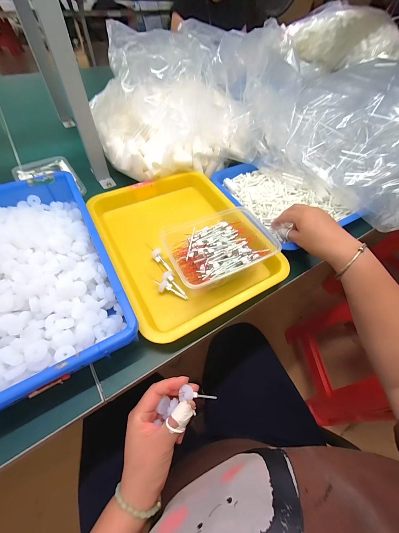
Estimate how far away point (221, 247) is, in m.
0.35
